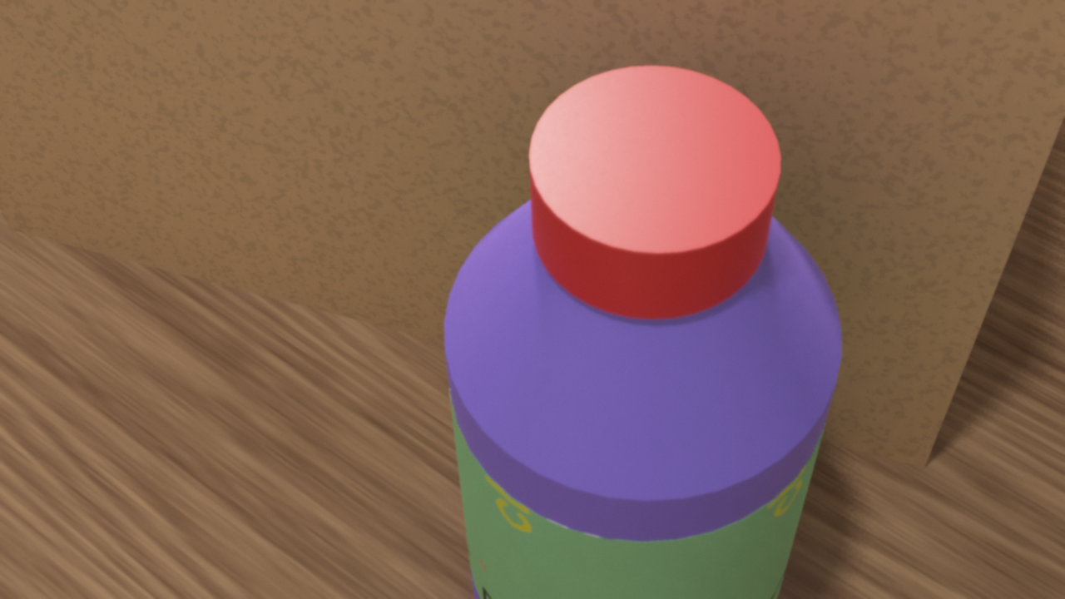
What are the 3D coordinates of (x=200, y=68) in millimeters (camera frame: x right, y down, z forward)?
(-58, -40, 253)

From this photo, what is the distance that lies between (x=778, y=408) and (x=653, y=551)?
0.027 meters

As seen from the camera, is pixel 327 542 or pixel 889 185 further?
pixel 327 542

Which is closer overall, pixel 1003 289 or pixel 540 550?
pixel 540 550

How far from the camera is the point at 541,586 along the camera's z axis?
216 mm

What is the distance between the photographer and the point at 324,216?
0.907ft

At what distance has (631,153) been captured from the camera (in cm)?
17.4

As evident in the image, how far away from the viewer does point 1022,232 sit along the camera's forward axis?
313 mm

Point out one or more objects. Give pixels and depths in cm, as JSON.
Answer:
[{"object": "bottle", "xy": [640, 354], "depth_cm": 17.9}]

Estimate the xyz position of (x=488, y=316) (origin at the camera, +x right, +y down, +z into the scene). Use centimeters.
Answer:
(-0.6, 0.2, 19.2)

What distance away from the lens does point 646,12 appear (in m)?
0.210

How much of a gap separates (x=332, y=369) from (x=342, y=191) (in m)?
0.044

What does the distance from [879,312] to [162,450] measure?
0.458 feet

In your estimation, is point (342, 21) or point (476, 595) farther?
point (476, 595)

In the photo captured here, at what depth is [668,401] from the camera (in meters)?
0.181

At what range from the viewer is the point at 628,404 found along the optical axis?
181 millimetres

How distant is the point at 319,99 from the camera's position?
9.81 inches
